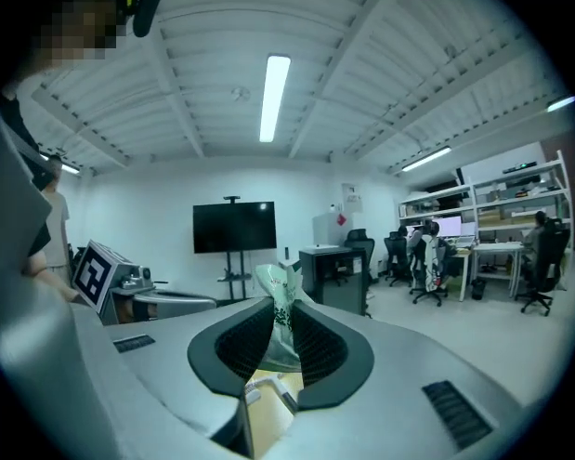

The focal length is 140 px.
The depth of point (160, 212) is 9.7 feet.
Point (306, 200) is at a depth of 13.7 feet.
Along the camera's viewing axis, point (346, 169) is 15.3 feet out.
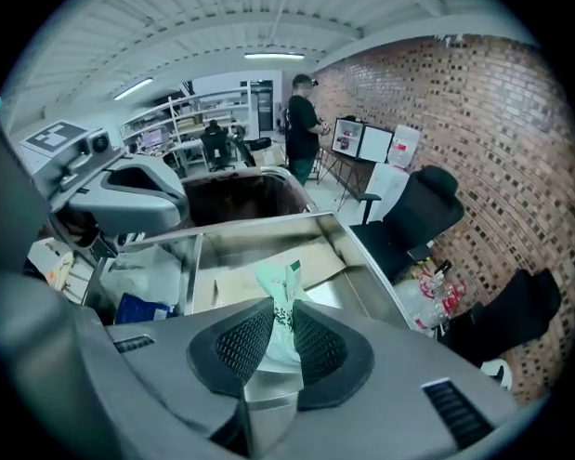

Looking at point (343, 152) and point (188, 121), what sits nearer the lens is point (343, 152).
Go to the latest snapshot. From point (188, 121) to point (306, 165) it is 18.6 feet.
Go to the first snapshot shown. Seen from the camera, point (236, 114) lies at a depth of 8.0 feet.
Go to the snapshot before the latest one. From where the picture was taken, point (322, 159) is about 15.0 feet away.
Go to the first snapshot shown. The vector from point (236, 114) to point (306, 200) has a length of 9.6 feet.
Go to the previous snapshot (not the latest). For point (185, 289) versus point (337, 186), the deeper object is point (337, 186).
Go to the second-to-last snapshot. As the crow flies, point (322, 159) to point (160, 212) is 17.4 feet.
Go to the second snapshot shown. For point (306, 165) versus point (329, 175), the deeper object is point (329, 175).
